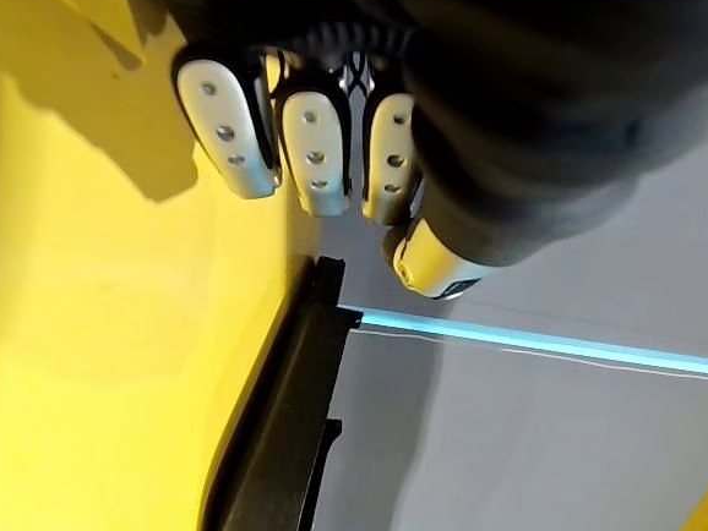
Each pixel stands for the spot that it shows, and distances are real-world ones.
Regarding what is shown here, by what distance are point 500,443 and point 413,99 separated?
0.901m

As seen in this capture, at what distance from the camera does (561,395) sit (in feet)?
2.459

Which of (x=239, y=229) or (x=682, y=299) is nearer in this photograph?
(x=239, y=229)

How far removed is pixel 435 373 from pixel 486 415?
0.155 metres

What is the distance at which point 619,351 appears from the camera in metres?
0.711

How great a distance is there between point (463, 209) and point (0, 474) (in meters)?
0.096

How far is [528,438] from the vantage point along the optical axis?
2.597ft

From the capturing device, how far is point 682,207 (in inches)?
24.01

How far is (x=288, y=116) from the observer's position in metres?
0.088

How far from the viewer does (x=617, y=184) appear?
0.195 ft

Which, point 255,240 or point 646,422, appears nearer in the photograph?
point 255,240

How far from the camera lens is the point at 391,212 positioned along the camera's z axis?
0.113m

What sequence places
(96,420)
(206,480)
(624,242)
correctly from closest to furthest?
(96,420) → (206,480) → (624,242)

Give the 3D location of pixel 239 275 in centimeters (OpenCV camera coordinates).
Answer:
(-5.2, 0.5, 17.2)

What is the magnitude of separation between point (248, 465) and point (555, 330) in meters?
0.690

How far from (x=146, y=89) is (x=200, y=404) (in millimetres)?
113

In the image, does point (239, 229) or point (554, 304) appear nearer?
point (239, 229)

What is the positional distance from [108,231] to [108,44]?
0.039 metres

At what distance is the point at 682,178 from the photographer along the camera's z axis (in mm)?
593

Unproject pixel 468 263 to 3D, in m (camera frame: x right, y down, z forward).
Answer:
(0.027, 0.000, 0.086)

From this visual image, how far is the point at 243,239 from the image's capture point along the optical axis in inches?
6.69

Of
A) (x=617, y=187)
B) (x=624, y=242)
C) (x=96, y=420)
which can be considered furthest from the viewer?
(x=624, y=242)

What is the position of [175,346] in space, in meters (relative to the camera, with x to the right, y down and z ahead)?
(-0.058, 0.026, 0.124)
